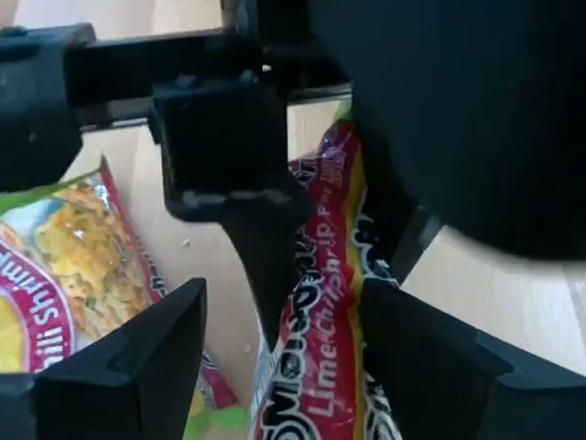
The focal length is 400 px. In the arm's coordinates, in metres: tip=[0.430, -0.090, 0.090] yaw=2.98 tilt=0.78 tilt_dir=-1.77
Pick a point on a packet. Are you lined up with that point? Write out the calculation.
Packet: pixel (11, 285)
Going straight down, the gripper lands at: (282, 295)
Error right in the image ~ -0.109 m
Error up in the image ~ 0.019 m
Image right, in the arm's axes = (cos(yaw), sin(yaw)) = (cos(2.98), sin(2.98)) = (-0.987, 0.161)
Image up, in the arm's axes = (-sin(yaw), cos(yaw)) = (-0.161, -0.987)
Move = error right * image right + error up * image up = -0.109 * (-0.987, 0.161) + 0.019 * (-0.161, -0.987) = (0.105, -0.036) m
Target = tip + move = (0.430, -0.090) + (0.105, -0.036) = (0.535, -0.126) m
Distance to move = sqrt(0.105**2 + (-0.036)**2) = 0.111 m
Lined up (within 0.02 m)? 0.111 >= 0.02, so no
